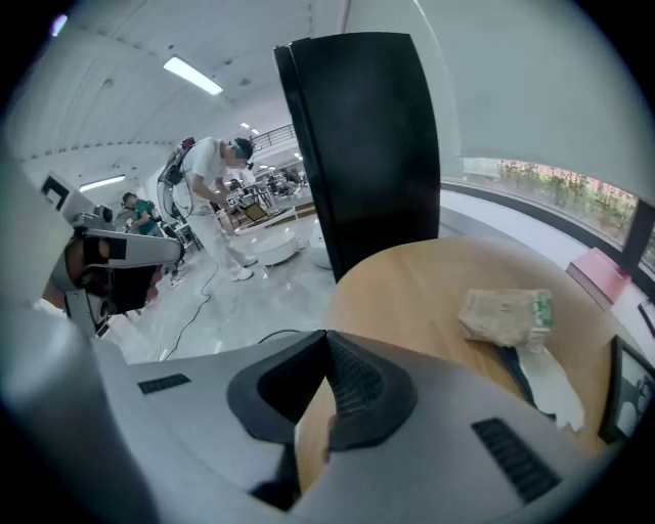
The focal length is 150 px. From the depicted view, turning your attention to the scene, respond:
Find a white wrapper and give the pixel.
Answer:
(550, 381)

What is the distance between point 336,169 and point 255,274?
4.295 feet

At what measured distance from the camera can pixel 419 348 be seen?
156 mm

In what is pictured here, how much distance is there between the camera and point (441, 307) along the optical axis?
19.1cm

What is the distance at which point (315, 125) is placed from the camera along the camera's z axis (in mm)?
318

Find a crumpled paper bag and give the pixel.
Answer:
(507, 315)

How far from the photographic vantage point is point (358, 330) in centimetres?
20.4

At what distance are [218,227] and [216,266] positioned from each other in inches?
39.84

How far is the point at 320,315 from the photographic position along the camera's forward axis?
32.27 inches

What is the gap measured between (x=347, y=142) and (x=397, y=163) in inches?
5.74

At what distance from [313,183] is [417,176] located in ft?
0.968

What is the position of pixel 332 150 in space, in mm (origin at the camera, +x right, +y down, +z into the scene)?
(10, -278, 352)

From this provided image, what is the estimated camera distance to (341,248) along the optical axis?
49.7cm

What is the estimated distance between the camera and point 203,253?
2.834m

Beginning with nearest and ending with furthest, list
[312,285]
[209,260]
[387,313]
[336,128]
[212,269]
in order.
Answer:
[387,313], [336,128], [312,285], [212,269], [209,260]

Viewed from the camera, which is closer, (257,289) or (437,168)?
(437,168)

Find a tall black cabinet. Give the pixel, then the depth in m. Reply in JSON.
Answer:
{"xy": [364, 154], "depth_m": 0.354}

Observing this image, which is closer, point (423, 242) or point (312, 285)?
point (423, 242)

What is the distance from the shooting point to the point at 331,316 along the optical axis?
238mm

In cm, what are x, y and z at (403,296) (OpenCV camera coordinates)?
(12.1, 6.0, 23.2)
